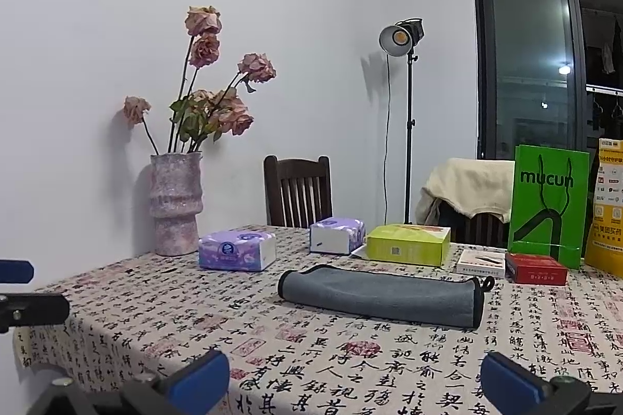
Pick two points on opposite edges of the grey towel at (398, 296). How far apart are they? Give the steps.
Real span ≈ 29.5 cm
Endpoints: (278, 285), (483, 304)
Span in the image = √((483 − 278)² + (304 − 285)²) = 206 px
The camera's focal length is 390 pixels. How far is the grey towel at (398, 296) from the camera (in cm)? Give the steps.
Depth = focal length × real span / span in the image = 390 × 29.5 / 206 = 55.8 cm
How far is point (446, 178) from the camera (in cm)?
167.0
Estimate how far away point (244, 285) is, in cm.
65.3
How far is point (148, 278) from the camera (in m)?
0.67
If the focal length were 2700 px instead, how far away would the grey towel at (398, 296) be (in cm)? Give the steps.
Depth = focal length × real span / span in the image = 2700 × 29.5 / 206 = 386.7 cm
